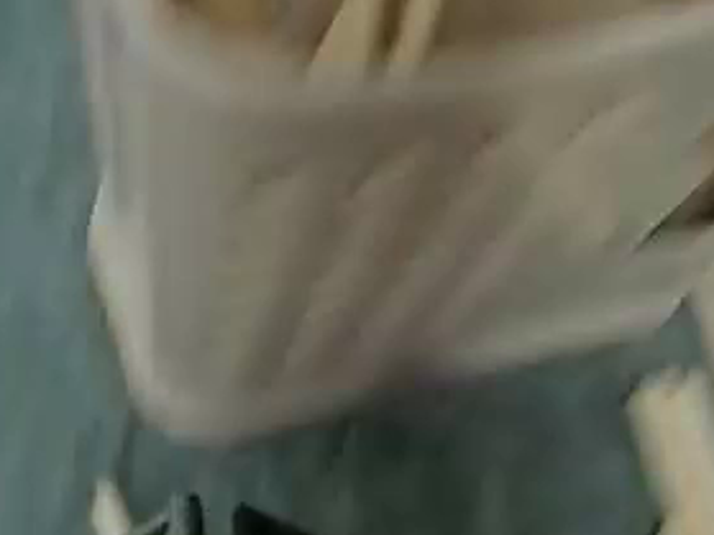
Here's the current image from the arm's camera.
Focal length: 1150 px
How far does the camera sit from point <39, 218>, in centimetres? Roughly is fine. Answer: 30 centimetres from the camera.
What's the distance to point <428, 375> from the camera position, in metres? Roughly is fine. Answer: 0.27 metres or so.
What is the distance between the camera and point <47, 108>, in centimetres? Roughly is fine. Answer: About 31 centimetres.
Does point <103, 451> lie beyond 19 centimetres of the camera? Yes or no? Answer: Yes
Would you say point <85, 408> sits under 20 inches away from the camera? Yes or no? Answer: Yes
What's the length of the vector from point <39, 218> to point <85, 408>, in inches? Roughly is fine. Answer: Around 2 inches.
